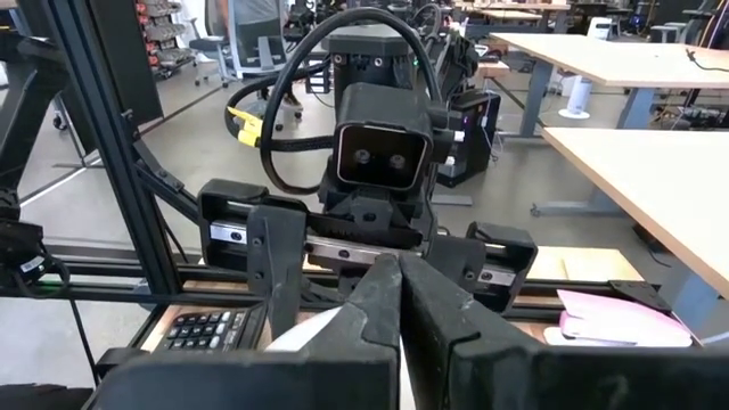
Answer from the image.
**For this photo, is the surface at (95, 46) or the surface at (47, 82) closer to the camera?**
It looks like the surface at (95, 46) is nearer.

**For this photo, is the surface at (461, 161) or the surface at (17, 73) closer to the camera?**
It looks like the surface at (17, 73) is nearer.

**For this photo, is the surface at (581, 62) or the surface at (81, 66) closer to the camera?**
It looks like the surface at (81, 66) is nearer.

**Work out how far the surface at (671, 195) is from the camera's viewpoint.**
The camera is 663 millimetres from the surface at (671, 195).

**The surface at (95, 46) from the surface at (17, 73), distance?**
I'd say 135 millimetres.

